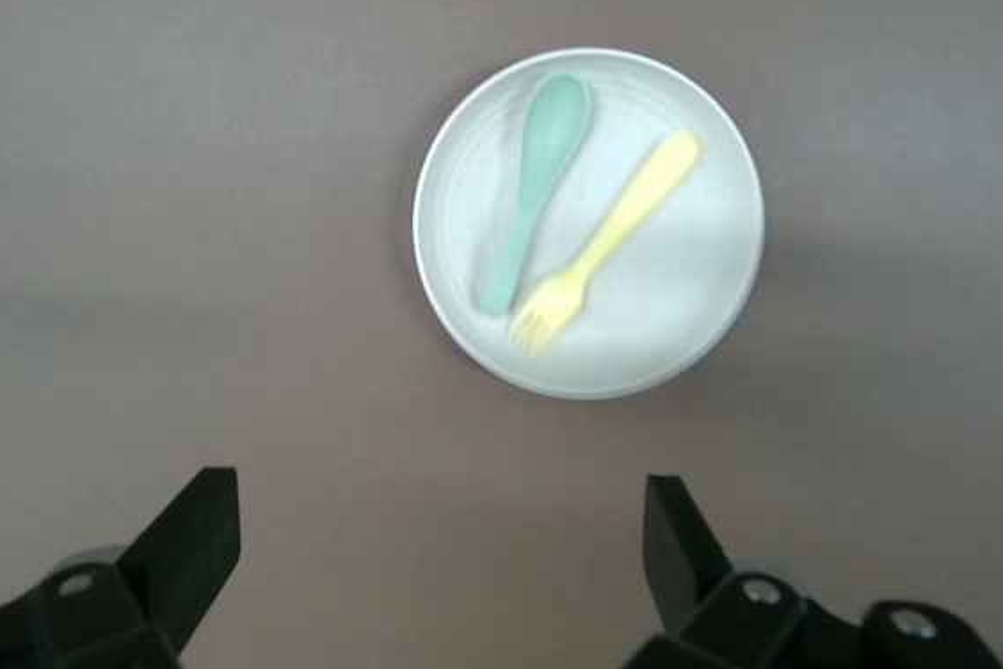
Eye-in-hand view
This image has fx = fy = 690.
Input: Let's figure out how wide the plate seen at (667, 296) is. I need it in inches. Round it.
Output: Probably around 8 in.
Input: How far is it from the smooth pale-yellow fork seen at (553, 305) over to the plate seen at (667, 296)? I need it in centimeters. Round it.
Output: About 7 cm apart.
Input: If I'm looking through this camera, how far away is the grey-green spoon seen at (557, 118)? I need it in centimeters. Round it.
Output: The camera is 39 cm from the grey-green spoon seen at (557, 118).
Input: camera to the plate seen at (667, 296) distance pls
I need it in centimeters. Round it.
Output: 42 cm.
